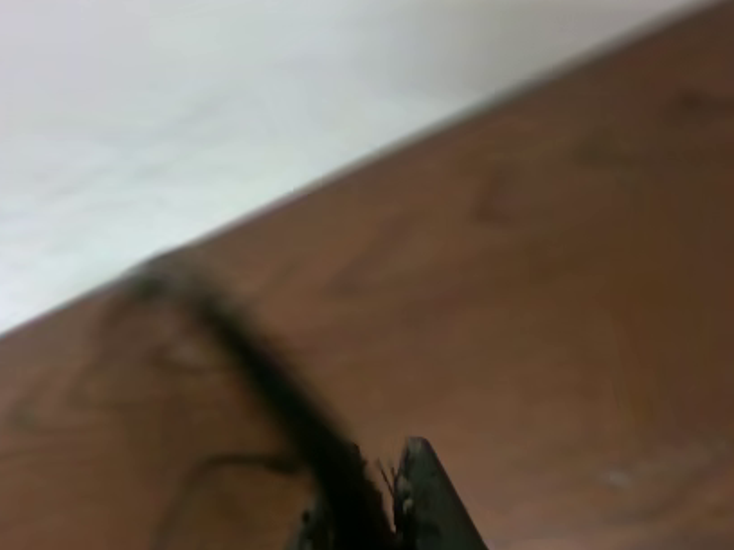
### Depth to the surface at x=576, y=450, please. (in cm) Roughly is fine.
The camera is 40 centimeters from the surface at x=576, y=450.

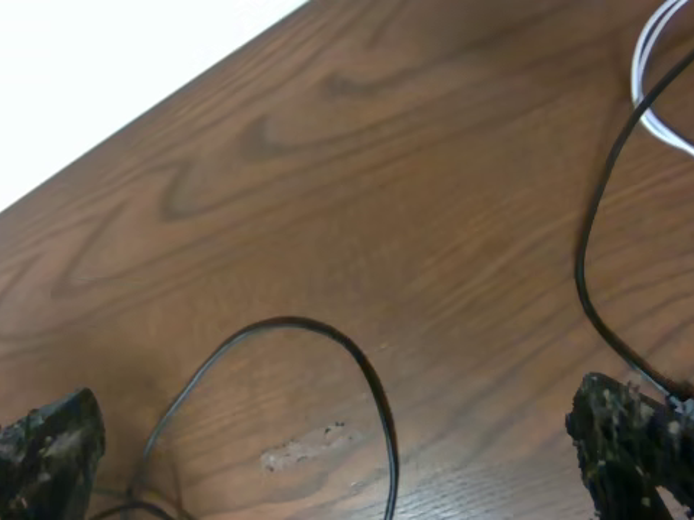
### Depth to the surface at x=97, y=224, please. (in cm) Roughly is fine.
The camera is 41 centimeters from the surface at x=97, y=224.

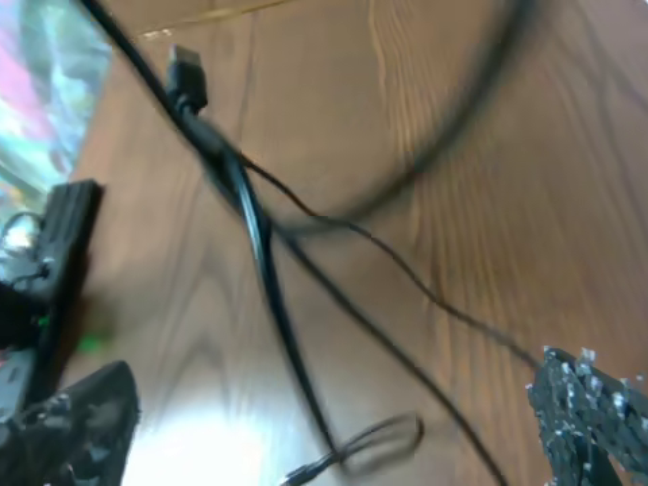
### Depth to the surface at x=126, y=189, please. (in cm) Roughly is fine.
The camera is 58 centimeters from the surface at x=126, y=189.

